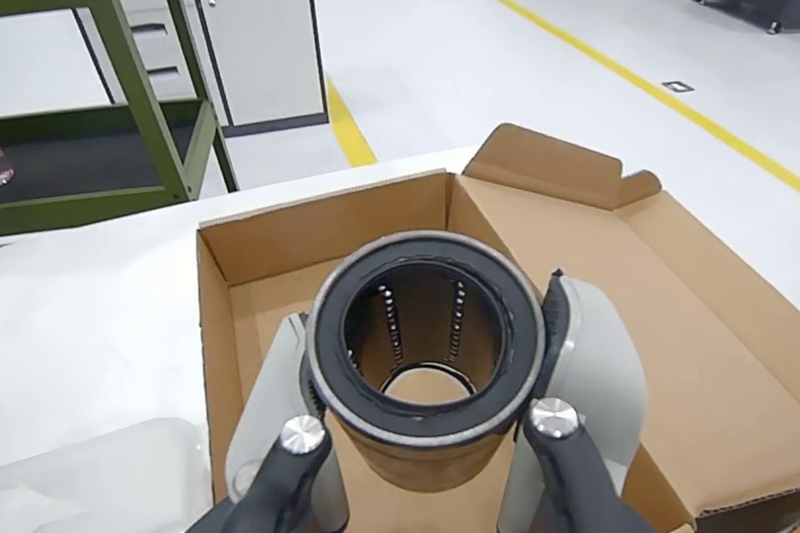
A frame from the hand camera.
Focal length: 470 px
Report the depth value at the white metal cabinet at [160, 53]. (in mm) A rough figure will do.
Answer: That's 1571 millimetres.
